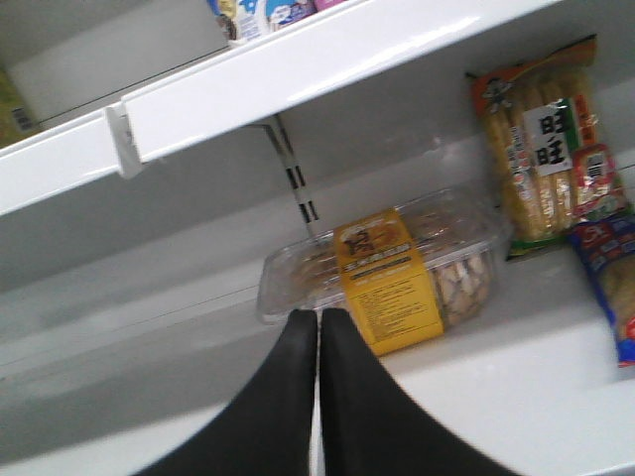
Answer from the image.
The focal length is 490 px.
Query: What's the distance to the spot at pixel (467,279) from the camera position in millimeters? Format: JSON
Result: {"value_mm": 447}
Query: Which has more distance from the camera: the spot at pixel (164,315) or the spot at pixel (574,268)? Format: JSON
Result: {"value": "spot at pixel (164,315)"}
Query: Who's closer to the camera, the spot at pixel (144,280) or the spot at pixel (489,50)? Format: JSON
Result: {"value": "spot at pixel (489,50)"}
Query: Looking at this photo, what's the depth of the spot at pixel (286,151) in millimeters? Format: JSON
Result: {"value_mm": 611}
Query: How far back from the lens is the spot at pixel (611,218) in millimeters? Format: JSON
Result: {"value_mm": 494}
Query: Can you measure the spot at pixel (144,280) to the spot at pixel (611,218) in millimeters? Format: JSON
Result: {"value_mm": 582}
